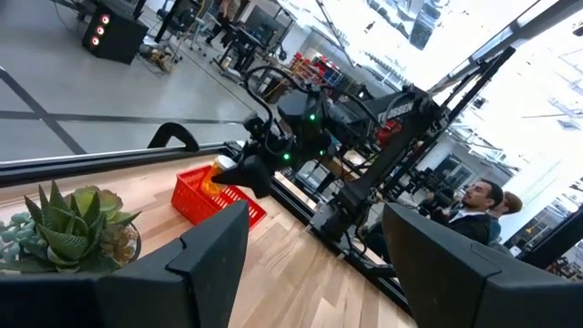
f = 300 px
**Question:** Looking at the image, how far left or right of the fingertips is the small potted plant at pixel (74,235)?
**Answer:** Left by 0.189 m

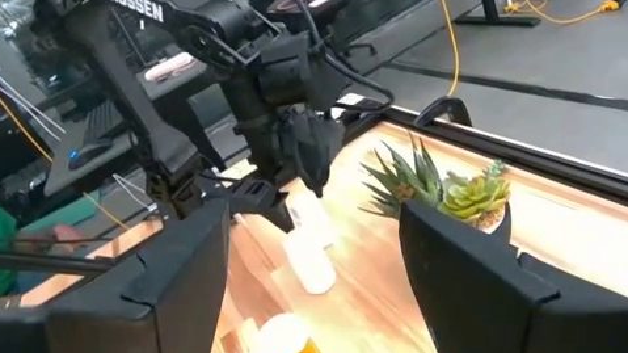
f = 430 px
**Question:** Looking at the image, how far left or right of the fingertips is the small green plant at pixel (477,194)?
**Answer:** Right by 0.173 m

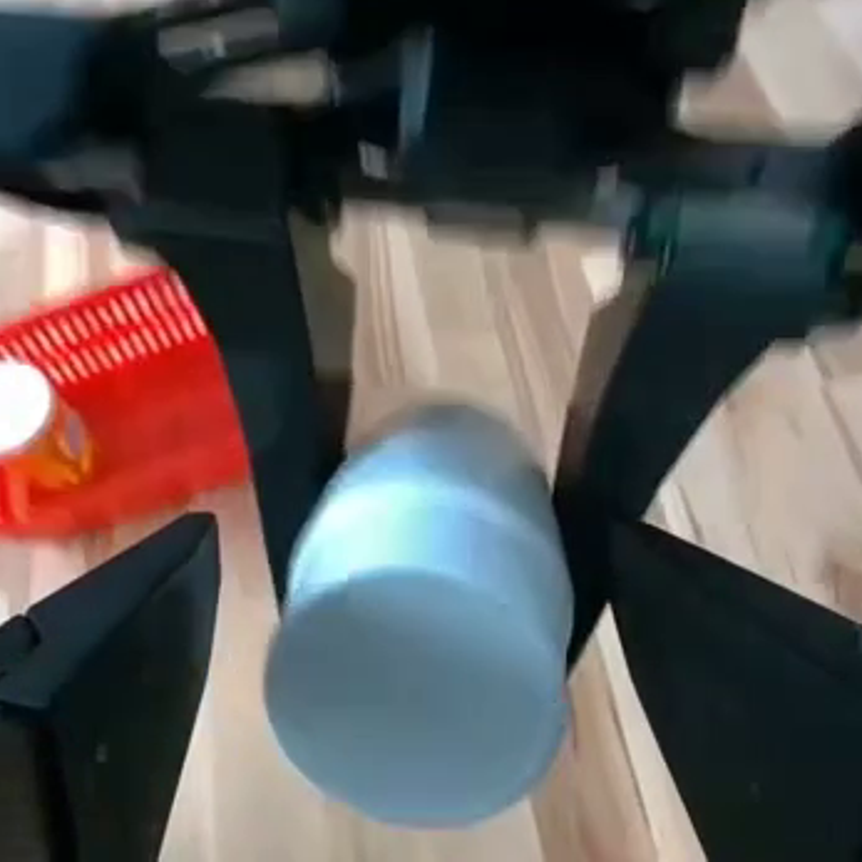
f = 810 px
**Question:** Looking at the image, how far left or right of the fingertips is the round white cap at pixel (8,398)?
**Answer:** Left by 0.171 m

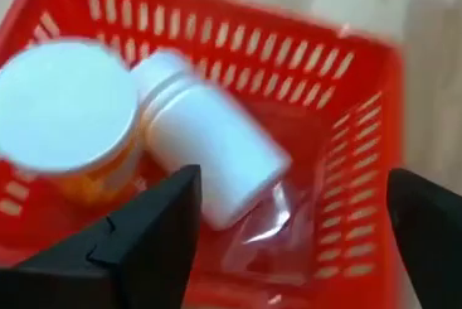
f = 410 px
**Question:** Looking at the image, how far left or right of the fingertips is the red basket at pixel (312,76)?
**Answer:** Right by 0.013 m

